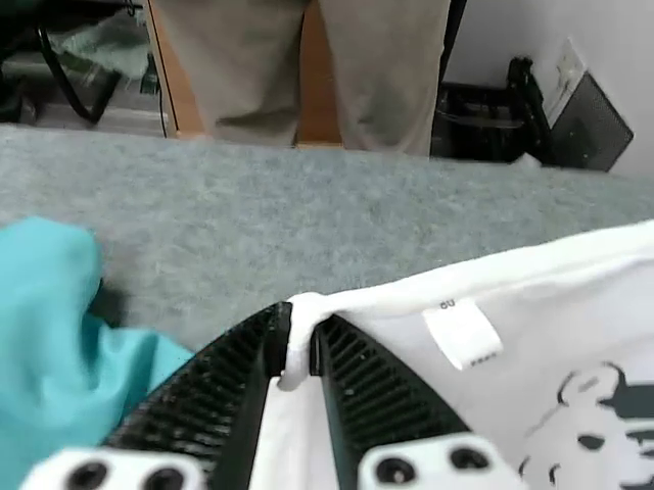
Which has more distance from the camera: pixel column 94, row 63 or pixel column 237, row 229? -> Pixel column 94, row 63.
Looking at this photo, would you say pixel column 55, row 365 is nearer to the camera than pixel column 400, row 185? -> Yes.
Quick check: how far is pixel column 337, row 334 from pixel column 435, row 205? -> 28.5 centimeters.
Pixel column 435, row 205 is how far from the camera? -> 38.4 centimeters.
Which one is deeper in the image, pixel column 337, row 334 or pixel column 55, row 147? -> Pixel column 55, row 147.
